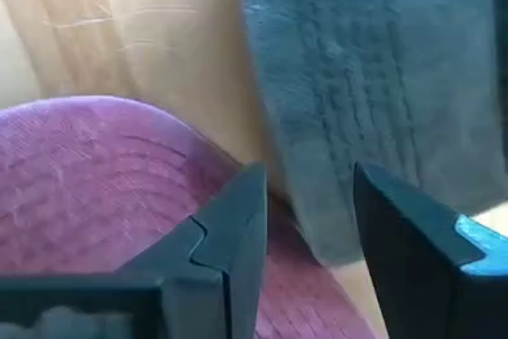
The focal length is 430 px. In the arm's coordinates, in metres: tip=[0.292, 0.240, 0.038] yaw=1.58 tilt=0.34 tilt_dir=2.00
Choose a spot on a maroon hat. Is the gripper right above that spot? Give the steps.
Maroon hat: pixel (56, 193)
Going straight down, the gripper lands at: (295, 165)
Error right in the picture ≈ -0.063 m
Error up in the picture ≈ 0.002 m
Picture right, in the arm's axes = (cos(yaw), sin(yaw)) = (cos(1.58), sin(1.58)) = (-0.009, 1.000)
Picture up, in the arm's axes = (-sin(yaw), cos(yaw)) = (-1.000, -0.009)
Move = error right × picture right + error up × picture up = -0.063 × (-0.009, 1.000) + 0.002 × (-1.000, -0.009) = (-0.001, -0.063) m
Goal = tip + move = (0.292, 0.240) + (-0.001, -0.063) = (0.291, 0.177) m
Distance to move = √((-0.001)² + (-0.063)²) = 0.063 m
Lined up (within 0.02 m)? 0.063 ≥ 0.02, so no
